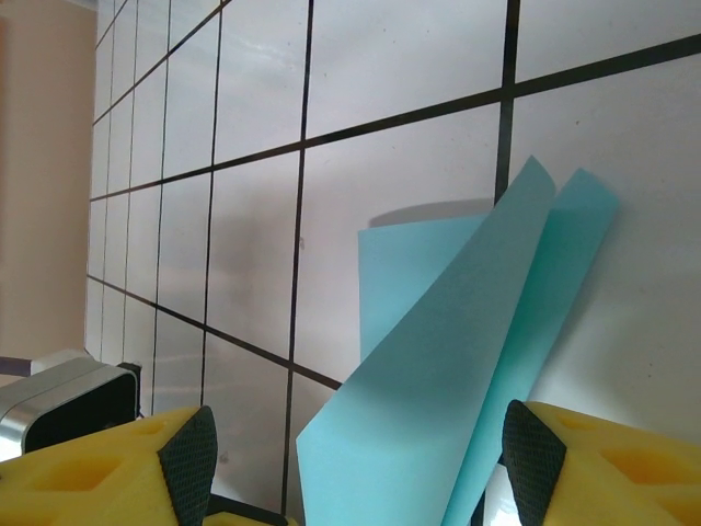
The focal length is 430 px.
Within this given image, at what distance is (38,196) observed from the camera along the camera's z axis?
58.7 cm

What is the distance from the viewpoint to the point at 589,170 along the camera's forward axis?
10.2cm

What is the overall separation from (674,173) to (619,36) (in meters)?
0.035

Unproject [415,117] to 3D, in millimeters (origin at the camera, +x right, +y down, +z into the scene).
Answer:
(22, -50, 144)

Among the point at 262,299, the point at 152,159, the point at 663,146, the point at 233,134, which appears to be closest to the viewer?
the point at 663,146

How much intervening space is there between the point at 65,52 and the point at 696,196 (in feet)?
2.472

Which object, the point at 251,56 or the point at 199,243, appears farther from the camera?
the point at 199,243

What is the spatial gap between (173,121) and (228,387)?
20.7 centimetres

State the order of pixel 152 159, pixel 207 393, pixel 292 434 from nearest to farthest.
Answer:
pixel 292 434
pixel 207 393
pixel 152 159

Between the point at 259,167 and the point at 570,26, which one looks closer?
the point at 570,26

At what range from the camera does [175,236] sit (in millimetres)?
317

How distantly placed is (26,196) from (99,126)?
15.2cm

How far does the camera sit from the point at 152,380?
1.150ft

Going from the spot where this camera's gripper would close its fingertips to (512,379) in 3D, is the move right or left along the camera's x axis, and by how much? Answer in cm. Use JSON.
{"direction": "right", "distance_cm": 4.0}

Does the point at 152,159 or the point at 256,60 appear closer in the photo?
the point at 256,60

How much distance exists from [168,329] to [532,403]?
29.7 centimetres

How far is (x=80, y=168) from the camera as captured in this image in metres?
0.611

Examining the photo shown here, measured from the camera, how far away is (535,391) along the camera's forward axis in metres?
0.111

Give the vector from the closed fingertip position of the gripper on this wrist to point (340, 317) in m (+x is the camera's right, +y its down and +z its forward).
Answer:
(-0.006, -0.015, 0.078)

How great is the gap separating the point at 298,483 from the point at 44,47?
0.686 metres

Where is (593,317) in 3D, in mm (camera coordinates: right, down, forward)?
(57, 12, 101)

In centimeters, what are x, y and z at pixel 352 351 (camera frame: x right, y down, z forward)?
(0.1, 3.2, 16.6)

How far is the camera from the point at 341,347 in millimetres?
171

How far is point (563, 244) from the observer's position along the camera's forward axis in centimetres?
10.5

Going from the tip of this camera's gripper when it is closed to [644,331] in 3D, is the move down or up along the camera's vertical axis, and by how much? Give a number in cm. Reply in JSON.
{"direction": "up", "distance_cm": 2.1}

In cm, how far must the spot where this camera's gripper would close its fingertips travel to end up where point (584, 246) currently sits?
6.7

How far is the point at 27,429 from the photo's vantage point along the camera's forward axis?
12.1cm
